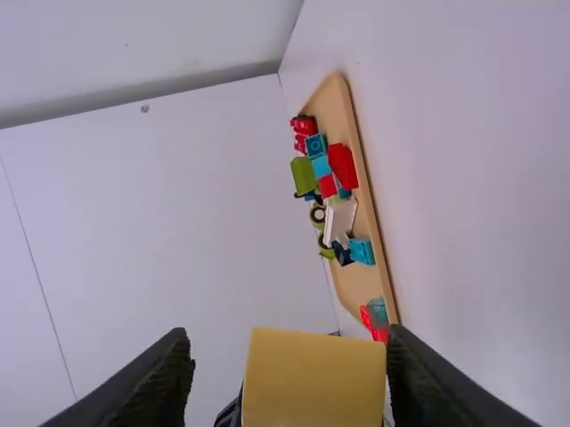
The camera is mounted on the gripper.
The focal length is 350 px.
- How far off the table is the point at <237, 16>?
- 0.092 meters
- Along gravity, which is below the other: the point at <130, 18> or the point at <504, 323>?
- The point at <504, 323>
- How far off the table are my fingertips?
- 0.168 meters
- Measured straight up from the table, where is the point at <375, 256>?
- 0.017 meters
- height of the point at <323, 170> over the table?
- 0.027 meters
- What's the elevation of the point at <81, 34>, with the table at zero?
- 0.329 meters
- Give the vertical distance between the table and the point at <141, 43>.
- 0.253 meters
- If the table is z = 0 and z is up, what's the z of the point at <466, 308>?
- 0.000 meters
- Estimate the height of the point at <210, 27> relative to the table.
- 0.137 meters
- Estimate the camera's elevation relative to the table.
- 0.174 meters
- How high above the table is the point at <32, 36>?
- 0.391 meters
